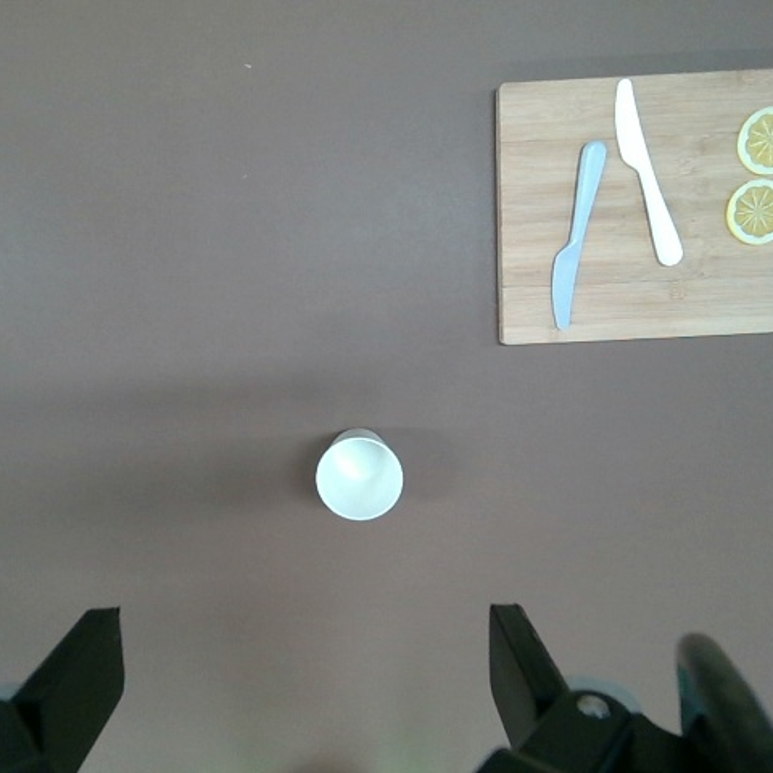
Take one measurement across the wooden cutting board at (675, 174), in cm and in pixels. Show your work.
Physical size ≈ 24.5 cm
Opposite edges: (670, 75), (684, 337)
Size in pixels = √((684 - 670)² + (337 - 75)²) = 262 px
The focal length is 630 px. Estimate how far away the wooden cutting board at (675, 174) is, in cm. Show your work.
Distance = focal length × physical size / size in pixels = 630 × 24.5 / 262 = 58.9 cm
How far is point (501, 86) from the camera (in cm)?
57.3
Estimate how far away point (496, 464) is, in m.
0.637
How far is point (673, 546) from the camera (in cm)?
64.9
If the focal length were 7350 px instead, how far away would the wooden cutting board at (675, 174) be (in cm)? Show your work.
Distance = focal length × physical size / size in pixels = 7350 × 24.5 / 262 = 687.3 cm
